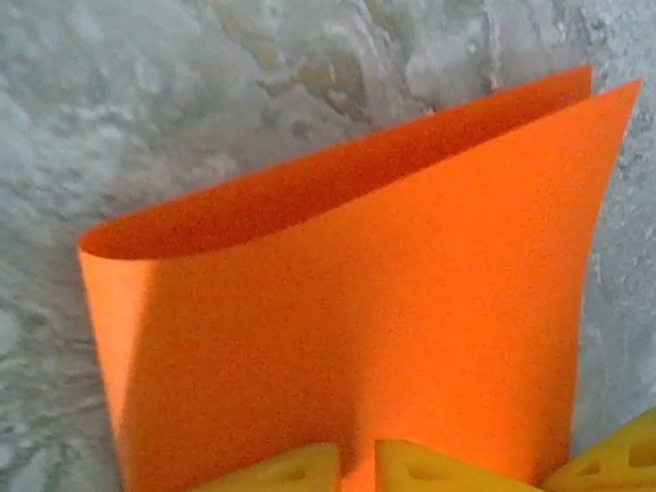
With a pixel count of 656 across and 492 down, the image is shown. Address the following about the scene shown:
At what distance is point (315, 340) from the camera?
0.269 feet

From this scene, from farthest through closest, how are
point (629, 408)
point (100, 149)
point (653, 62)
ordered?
point (629, 408) → point (653, 62) → point (100, 149)

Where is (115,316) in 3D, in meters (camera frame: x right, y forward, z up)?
(-0.021, 0.063, -0.007)

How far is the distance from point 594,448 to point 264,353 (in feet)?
0.345

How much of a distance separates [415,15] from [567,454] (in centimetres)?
11.4

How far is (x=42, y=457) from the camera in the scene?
6.5 cm

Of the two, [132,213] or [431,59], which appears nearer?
[132,213]

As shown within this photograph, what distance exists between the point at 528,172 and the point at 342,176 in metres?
0.039

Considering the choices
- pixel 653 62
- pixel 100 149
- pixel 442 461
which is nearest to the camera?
pixel 100 149

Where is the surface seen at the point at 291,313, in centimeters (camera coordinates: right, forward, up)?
(-0.4, 7.8, -0.8)

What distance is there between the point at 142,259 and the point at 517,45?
0.067 meters

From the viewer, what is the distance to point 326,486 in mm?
75

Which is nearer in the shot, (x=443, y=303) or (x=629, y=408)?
(x=443, y=303)

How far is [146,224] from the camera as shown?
65 mm

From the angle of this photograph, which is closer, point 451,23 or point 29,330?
point 29,330

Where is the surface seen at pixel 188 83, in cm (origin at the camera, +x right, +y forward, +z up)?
(-1.4, 6.4, 1.7)

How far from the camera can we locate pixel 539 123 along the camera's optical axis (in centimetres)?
10.2

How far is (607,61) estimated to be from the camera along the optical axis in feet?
0.376

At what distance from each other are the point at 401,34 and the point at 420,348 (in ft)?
0.153

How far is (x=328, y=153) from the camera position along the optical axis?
7.8cm

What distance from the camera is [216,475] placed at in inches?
3.06

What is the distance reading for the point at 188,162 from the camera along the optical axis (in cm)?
6.7
